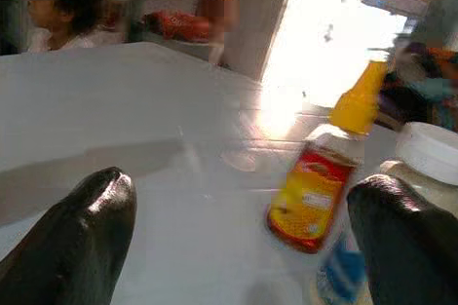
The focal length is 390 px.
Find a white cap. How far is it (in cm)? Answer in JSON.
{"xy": [437, 152], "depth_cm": 20.3}
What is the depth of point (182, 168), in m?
0.399
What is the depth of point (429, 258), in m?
0.068
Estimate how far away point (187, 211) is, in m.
0.335
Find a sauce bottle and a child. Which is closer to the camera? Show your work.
Sauce bottle: pixel (300, 215), depth ≈ 31.3 cm
Child: pixel (66, 2), depth ≈ 98.7 cm
Depths: 31.3 < 98.7
Closer to the camera: sauce bottle
